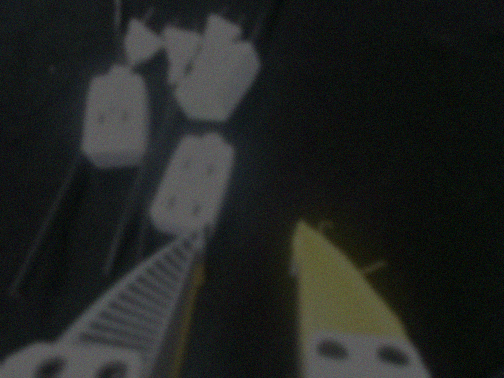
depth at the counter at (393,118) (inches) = 9
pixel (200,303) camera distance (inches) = 6
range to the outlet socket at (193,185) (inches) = 6
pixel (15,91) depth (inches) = 8
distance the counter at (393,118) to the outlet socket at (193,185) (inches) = 5
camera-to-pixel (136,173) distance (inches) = 7
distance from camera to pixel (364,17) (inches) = 10
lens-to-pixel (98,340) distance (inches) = 3
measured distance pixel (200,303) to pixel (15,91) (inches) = 7
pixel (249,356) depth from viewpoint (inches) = 6
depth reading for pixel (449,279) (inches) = 7
